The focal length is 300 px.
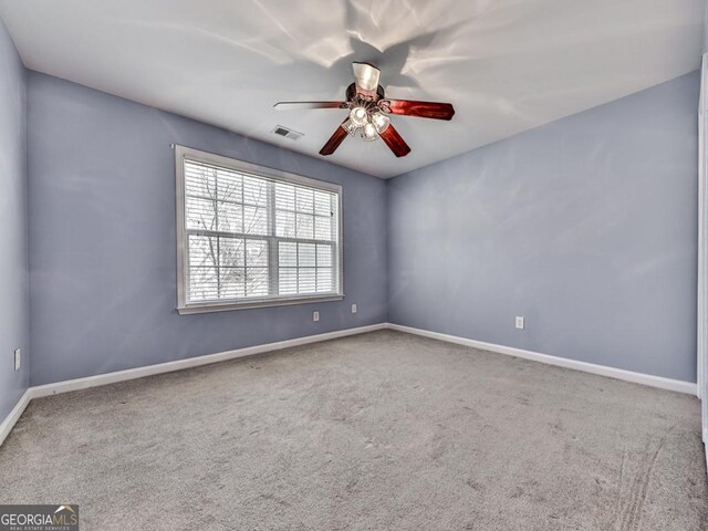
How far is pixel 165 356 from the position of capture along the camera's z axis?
2791 mm

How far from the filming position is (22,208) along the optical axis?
6.97 ft

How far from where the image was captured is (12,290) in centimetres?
191

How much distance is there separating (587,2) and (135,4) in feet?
8.38

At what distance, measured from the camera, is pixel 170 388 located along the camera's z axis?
2398mm

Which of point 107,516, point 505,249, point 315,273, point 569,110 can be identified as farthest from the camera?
point 315,273

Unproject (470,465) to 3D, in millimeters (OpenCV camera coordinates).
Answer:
(572, 978, 1450)

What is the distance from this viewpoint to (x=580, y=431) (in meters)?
1.74

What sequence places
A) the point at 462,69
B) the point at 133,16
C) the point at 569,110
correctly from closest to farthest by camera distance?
the point at 133,16 → the point at 462,69 → the point at 569,110

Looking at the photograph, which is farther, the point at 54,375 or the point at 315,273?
the point at 315,273

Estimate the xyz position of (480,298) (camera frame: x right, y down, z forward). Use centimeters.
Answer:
(153, 39, 358)

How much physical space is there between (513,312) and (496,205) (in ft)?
4.06

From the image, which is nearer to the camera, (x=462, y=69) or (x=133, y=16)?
(x=133, y=16)

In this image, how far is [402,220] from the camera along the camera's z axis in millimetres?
4559

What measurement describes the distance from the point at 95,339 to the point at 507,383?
3.45 metres

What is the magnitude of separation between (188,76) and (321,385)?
267cm

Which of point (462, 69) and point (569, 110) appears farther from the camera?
point (569, 110)

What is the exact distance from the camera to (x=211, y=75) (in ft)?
7.52

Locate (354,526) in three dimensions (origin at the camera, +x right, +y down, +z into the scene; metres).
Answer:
(0.00, 0.98, 1.11)

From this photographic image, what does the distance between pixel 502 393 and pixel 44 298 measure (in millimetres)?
3602

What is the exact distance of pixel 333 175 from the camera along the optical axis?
4.11m

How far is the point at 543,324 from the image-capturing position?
304 centimetres

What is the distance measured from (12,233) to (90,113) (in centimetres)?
119
